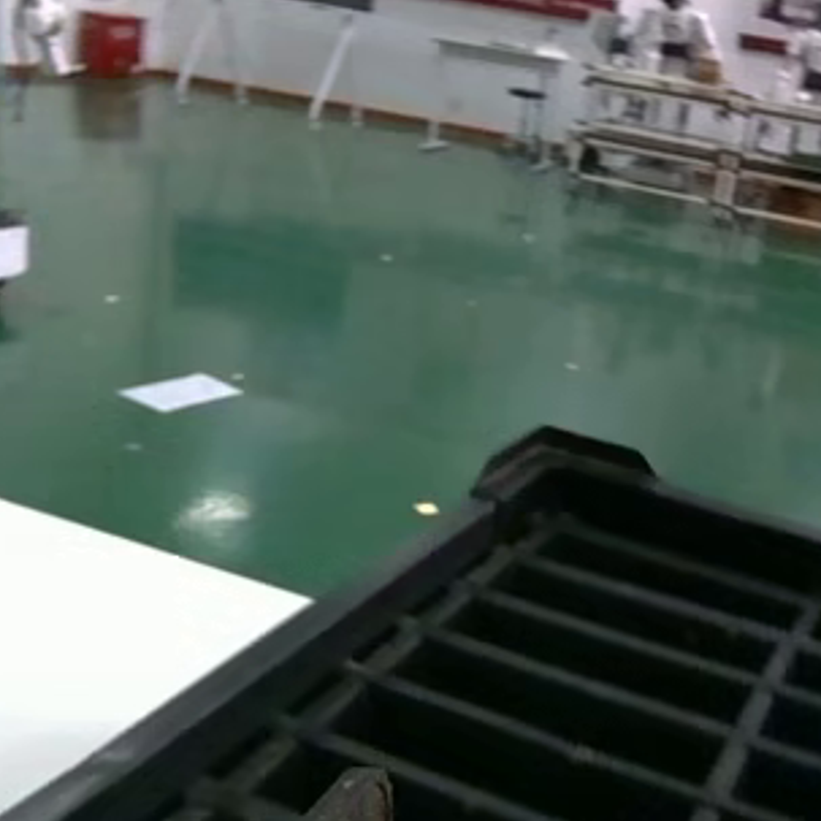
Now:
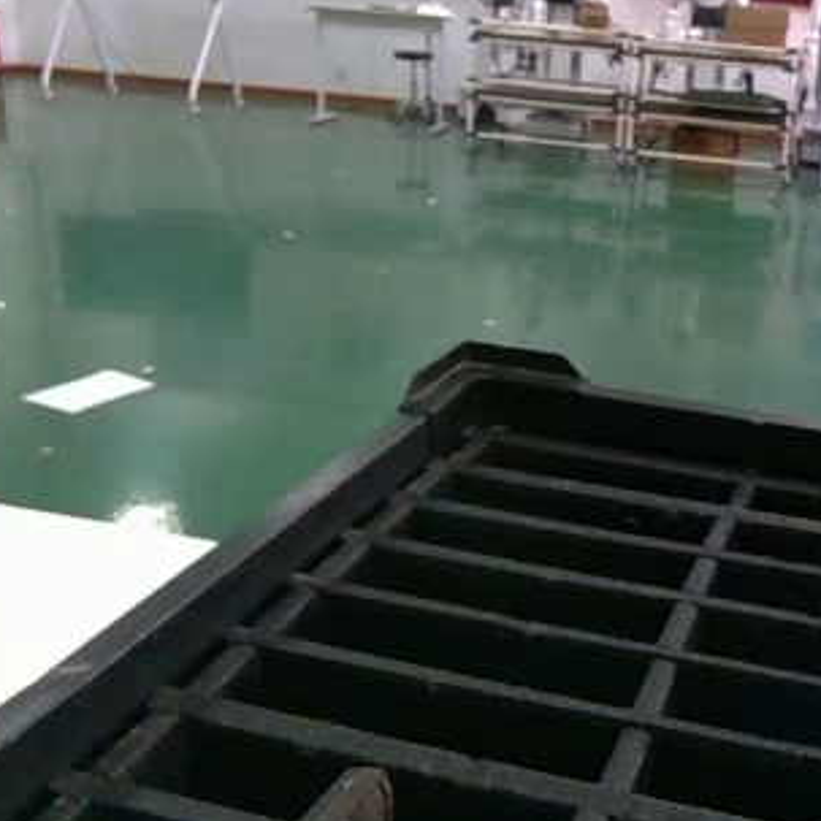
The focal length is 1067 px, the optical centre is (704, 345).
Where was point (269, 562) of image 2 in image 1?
[323, 650]
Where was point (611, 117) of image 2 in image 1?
[712, 172]
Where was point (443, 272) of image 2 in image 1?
[531, 309]
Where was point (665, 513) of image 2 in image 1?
[725, 634]
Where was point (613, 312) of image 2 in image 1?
[693, 367]
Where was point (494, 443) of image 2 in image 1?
[560, 533]
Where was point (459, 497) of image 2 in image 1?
[519, 591]
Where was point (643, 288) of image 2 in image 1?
[726, 345]
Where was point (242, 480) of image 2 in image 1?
[314, 497]
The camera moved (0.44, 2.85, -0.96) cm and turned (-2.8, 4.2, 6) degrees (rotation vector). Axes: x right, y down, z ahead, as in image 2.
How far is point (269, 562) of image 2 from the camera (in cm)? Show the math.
Match in image 1: (323, 650)
Lens distortion: small
Corrected for the turn = (323, 650) rotated by (2.8, -4.2, -6) degrees = (271, 645)
Parallax in y = 645 − 562 = 83 px
Pixels from centre = 645 − 345 = 300 px
Depth = (focal length × move down − pixels from centre × move ahead) ÷ parallax = (1067 × 2.85 − 300 × (-0.96)) ÷ 83 = (3040.95 − (-288)) ÷ 83 = 3328.95 ÷ 83 = 40.1 cm
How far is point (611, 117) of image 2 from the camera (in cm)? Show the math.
Match in image 1: (712, 172)
Lens distortion: small
Corrected for the turn = (712, 172) rotated by (2.8, -4.2, -6) degrees = (612, 122)
Parallax in y = 122 − 117 = 5 px, too small to triangulate
Estimated depth ≈ 608.9 cm
